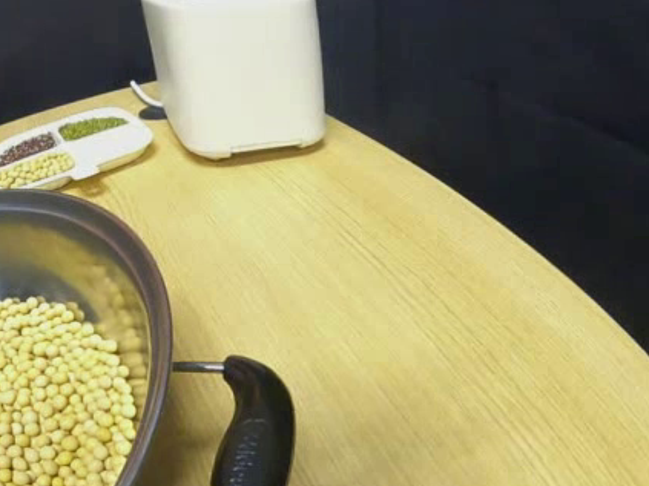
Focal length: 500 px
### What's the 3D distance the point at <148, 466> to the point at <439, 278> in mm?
199

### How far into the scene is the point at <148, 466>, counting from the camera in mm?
169

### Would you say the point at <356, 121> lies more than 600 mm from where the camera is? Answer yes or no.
yes

